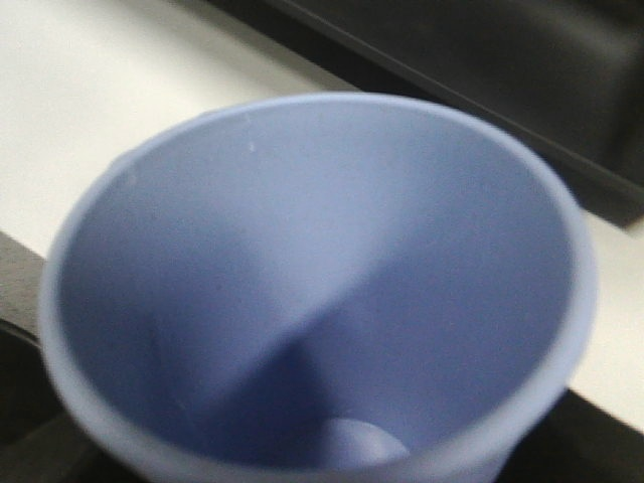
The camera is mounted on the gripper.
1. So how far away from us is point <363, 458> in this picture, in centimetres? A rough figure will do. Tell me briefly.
17 centimeters, roughly.
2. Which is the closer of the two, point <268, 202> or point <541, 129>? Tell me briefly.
Point <268, 202> is closer to the camera.
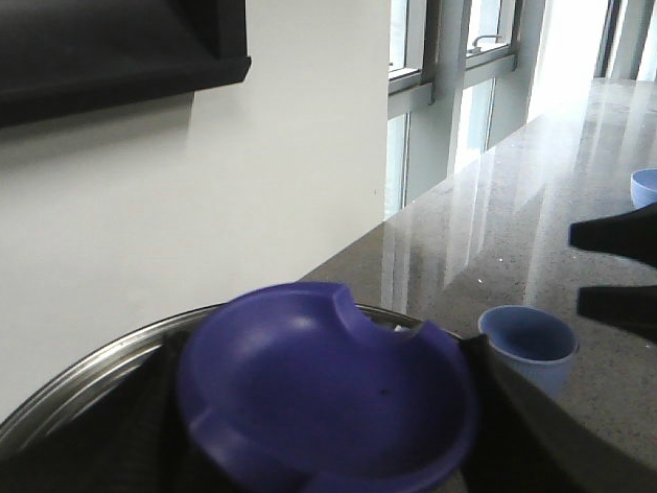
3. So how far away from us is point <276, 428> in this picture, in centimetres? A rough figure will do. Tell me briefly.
9 centimeters, roughly.
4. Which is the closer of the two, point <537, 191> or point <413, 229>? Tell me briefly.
Point <413, 229> is closer to the camera.
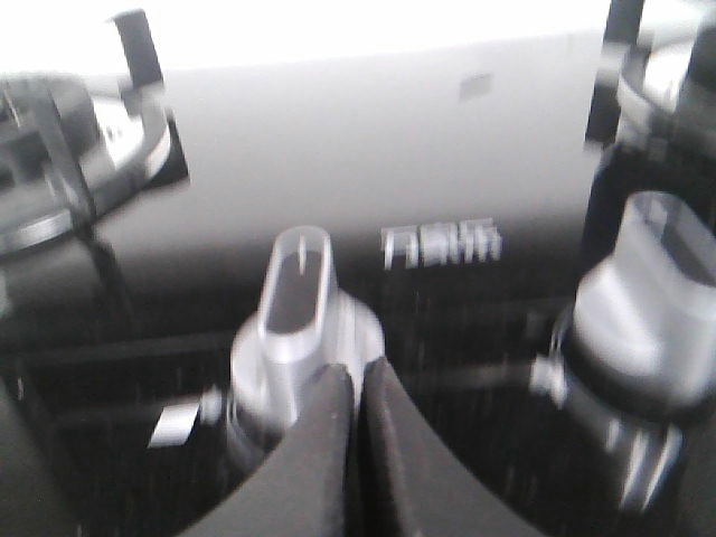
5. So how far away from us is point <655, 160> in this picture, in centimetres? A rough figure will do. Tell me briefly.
27 centimeters, roughly.
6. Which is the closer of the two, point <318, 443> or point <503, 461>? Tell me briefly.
Point <318, 443> is closer to the camera.
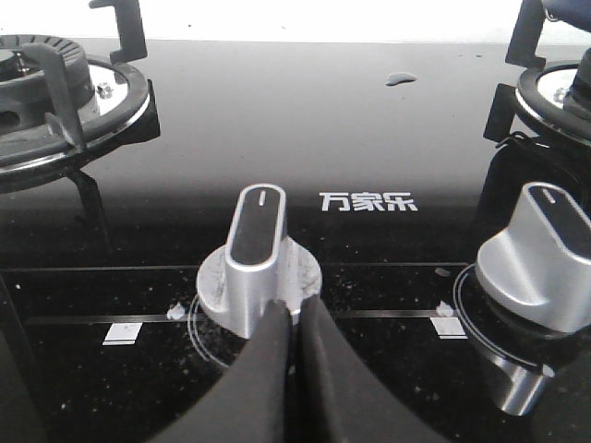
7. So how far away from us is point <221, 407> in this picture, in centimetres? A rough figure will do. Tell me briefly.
6 centimeters, roughly.
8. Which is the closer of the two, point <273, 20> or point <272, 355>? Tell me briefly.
Point <272, 355> is closer to the camera.
